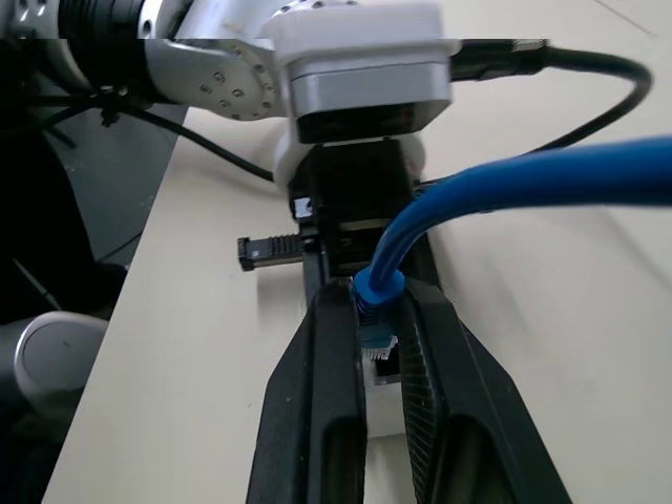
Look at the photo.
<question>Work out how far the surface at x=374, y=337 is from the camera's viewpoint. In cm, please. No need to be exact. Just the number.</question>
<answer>9</answer>
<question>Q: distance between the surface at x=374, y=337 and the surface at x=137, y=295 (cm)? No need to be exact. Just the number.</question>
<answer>16</answer>
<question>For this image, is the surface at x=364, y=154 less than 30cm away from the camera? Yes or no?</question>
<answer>Yes</answer>
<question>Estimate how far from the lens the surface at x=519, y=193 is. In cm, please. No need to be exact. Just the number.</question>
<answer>5</answer>
